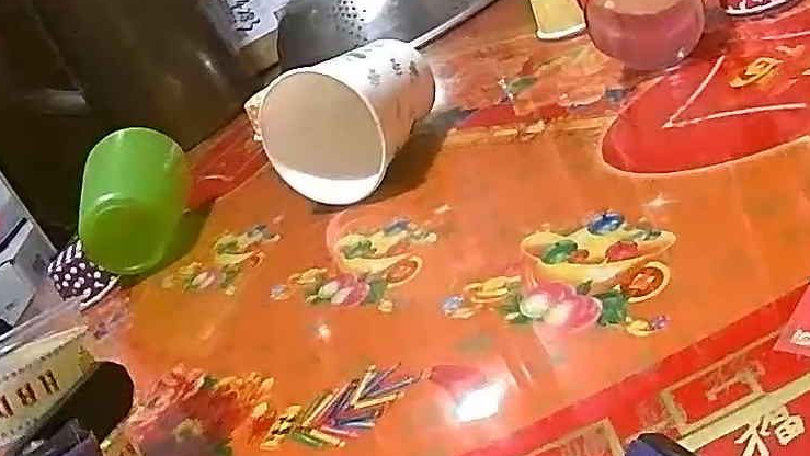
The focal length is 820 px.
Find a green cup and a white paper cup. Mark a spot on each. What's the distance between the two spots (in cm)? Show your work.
Green cup: at (134, 179), depth ≈ 48.4 cm
White paper cup: at (334, 124), depth ≈ 39.7 cm
Gap across the image ≈ 12.7 cm
Depth gap = 48.4 − 39.7 = 8.7 cm
Straight-line distance = √(gap across the image² + depth gap²) = √(12.7² + 8.7²) = 15.4 cm
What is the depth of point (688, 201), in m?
0.265
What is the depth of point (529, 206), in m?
0.320
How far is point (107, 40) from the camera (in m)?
0.712
